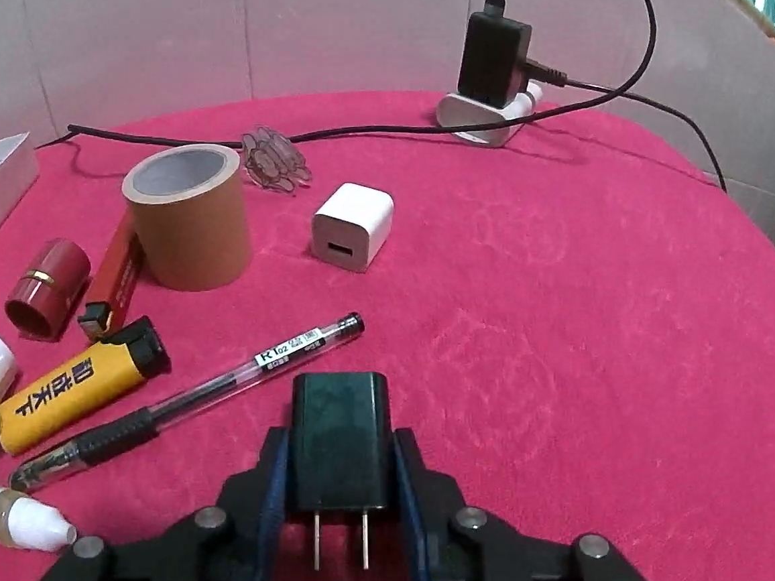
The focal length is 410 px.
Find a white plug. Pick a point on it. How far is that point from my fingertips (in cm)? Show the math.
Where the fingertips would meet: at (342, 446), depth ≈ 12.9 cm
White plug: at (349, 228), depth ≈ 16.6 cm
Ahead = object depth − fingertip depth = 16.6 − 12.9 = 3.7 cm
Right of the fingertips ≈ 0.3 cm
Down from the fingertips ≈ -7.9 cm
Distance = √(ahead² + right² + down²) = √(3.7² + 0.3² + (-7.9)²) = 8.7 cm
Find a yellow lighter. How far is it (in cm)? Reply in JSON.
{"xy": [129, 355], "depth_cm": 13.6}
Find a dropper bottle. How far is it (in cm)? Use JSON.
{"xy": [36, 531], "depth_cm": 9.2}
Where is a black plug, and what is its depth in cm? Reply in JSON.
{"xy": [342, 480], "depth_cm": 9.8}
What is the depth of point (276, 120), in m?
0.29
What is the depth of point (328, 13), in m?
0.27
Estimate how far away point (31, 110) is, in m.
0.26
